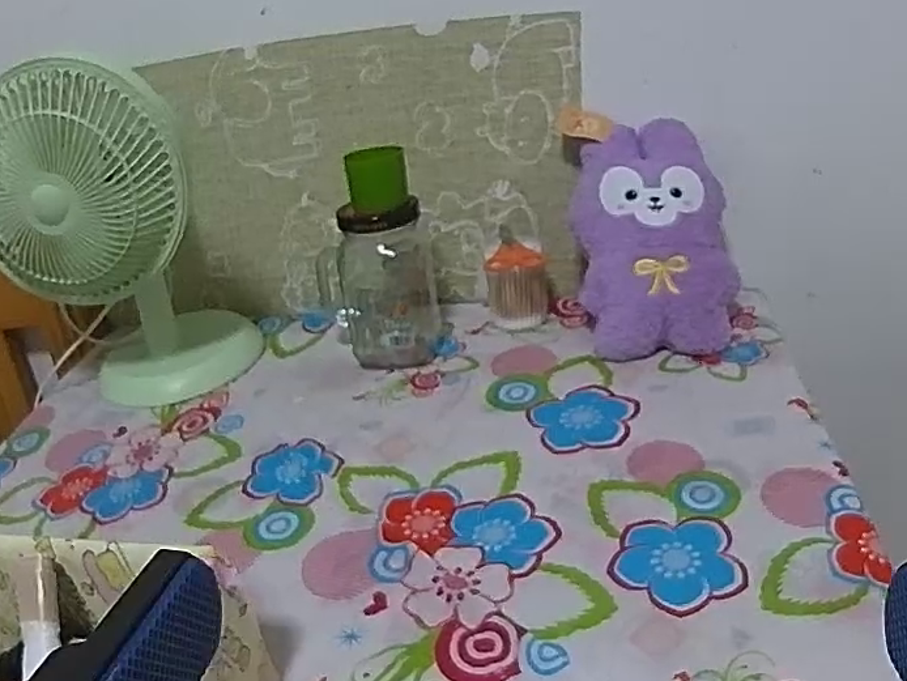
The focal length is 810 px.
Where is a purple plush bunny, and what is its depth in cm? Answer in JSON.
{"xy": [647, 204], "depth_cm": 68.2}
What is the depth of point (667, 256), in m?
0.670
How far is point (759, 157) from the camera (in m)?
0.764
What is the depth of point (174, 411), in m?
0.658
